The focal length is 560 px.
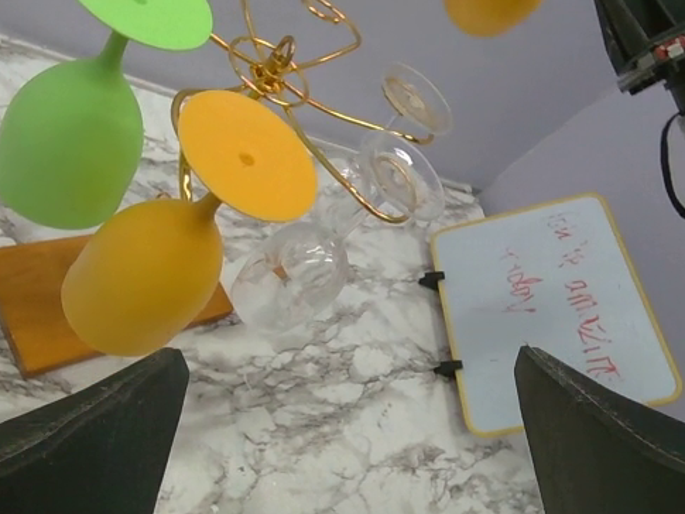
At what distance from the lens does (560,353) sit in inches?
29.04

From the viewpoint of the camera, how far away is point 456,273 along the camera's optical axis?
2.819 feet

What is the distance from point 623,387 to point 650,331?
0.290 feet

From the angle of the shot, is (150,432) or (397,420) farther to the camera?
(397,420)

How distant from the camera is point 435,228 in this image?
3.206 feet

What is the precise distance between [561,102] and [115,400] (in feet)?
3.317

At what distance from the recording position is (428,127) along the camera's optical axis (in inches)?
15.88

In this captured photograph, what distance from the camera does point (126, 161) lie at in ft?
1.179

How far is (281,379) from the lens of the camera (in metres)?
0.631

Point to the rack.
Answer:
(266, 57)

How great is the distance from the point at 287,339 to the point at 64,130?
393 millimetres

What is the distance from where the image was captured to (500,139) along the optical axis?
40.51 inches

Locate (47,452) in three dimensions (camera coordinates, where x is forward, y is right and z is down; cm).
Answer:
(8.7, -4.6, 3.1)

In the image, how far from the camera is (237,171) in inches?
10.43

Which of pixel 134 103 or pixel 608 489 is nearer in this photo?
pixel 608 489

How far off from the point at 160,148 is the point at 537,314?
555 mm

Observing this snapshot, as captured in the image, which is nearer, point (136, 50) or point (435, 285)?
point (136, 50)

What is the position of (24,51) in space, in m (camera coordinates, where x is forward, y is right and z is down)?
(0.670, -0.365, -0.236)
